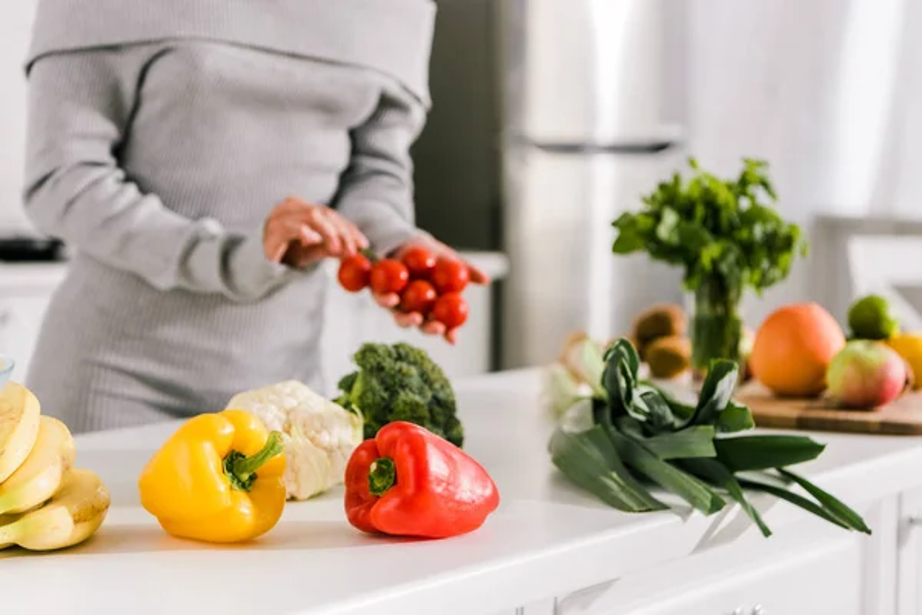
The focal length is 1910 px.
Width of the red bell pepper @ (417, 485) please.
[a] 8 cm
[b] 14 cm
a
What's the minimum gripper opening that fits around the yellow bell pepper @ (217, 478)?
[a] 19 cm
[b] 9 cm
b
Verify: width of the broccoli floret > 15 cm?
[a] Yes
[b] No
b
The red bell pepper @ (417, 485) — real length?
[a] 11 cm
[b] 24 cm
a
